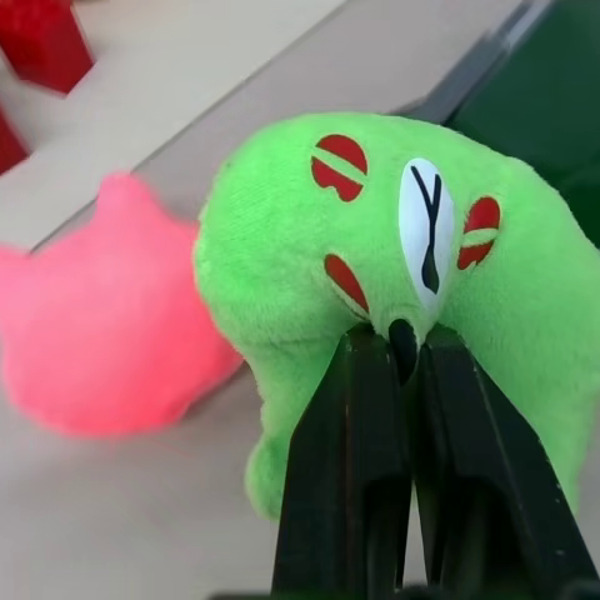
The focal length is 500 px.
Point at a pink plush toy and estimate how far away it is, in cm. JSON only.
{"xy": [89, 319], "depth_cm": 16.4}
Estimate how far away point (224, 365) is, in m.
0.181
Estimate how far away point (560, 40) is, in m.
0.221
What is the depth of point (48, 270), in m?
0.169
